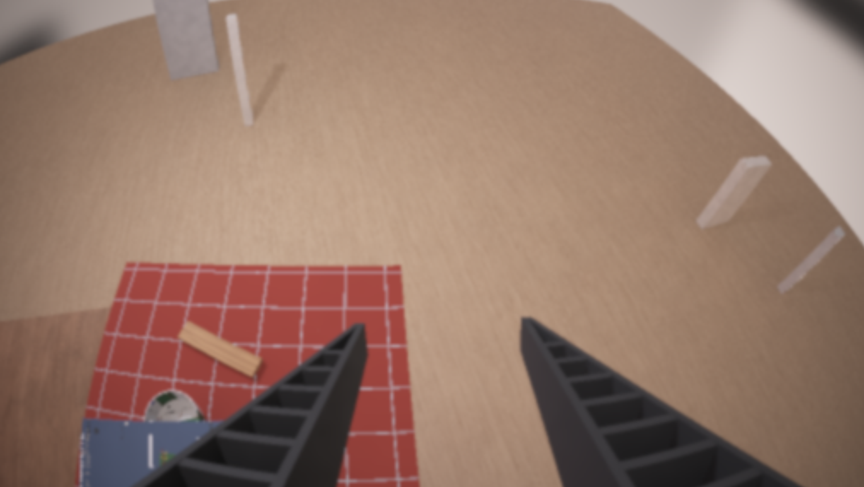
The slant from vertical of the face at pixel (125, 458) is 90°.
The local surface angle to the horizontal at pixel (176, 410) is 1°.
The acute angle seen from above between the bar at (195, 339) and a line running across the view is 17°.
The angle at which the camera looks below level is 51°.
